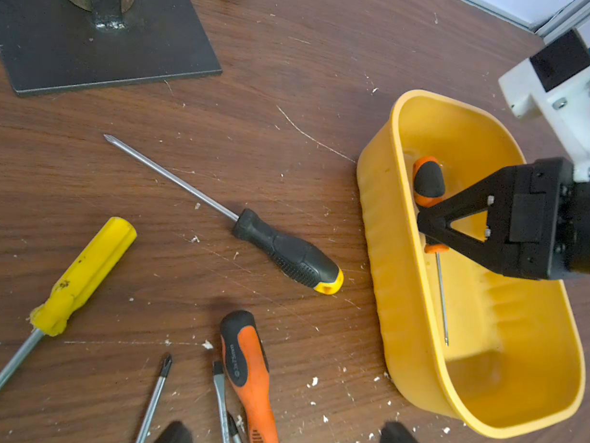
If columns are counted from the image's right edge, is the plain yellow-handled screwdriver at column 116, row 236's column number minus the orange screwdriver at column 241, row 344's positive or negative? Positive
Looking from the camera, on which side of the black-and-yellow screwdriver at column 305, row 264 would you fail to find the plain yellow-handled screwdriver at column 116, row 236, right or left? Right
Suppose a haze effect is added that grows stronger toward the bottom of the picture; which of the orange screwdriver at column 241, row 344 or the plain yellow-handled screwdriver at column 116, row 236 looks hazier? The orange screwdriver
